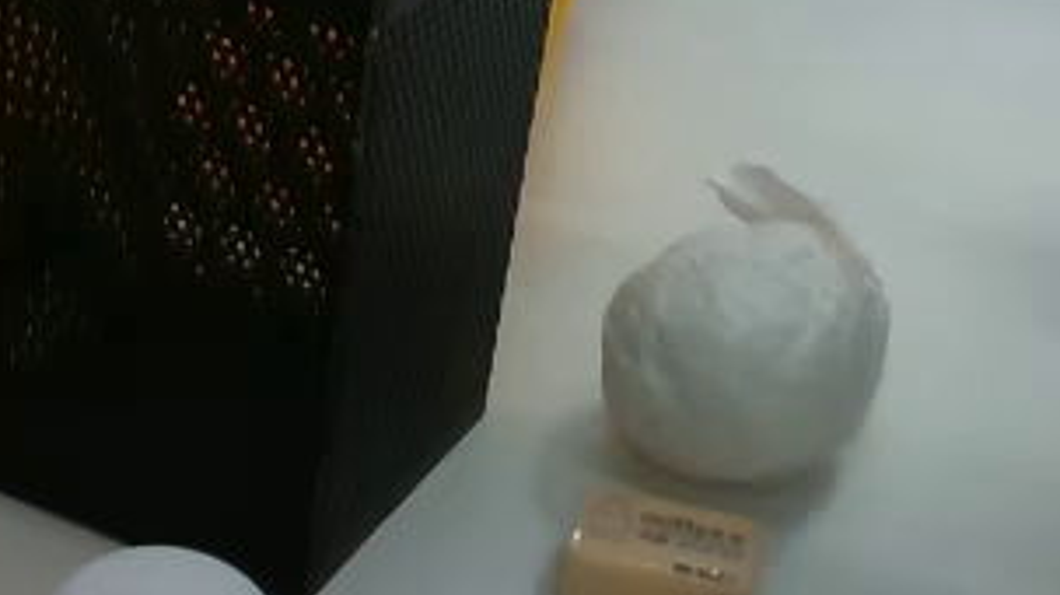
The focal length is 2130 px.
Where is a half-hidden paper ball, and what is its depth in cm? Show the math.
Position in the image: (743, 344)
Edges: (648, 453), (848, 246)
Size in the image = sqrt((848 - 648)^2 + (453 - 246)^2) = 288 px
Physical size ≈ 5.1 cm
Depth = focal length * physical size / size in the image = 2130 * 5.1 / 288 = 37.7 cm
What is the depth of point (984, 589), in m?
0.38
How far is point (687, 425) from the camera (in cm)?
37.2
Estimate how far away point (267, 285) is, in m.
0.32
